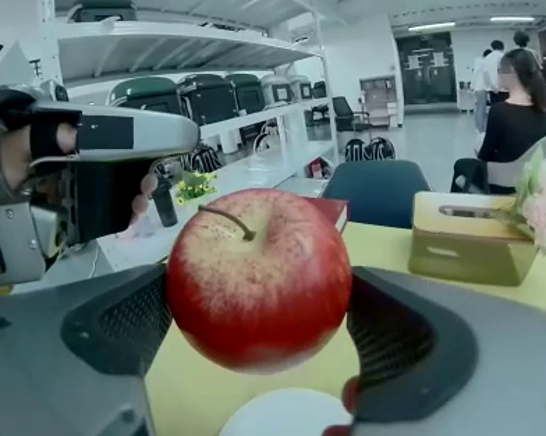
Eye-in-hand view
What's the distance to the red apple located at (x=261, y=277) from the camera position? 7.1 centimetres
Depth check: which is nearer the camera, point (x=209, y=251) or point (x=389, y=106)? point (x=209, y=251)
What's the camera's distance to point (x=181, y=85)? 75.9 centimetres
quick q: point (x=169, y=229) farther from cam than point (x=254, y=304)? Return a boolean. true
Looking at this photo, is point (x=208, y=120) farther from the camera than point (x=372, y=173)? Return a boolean. true
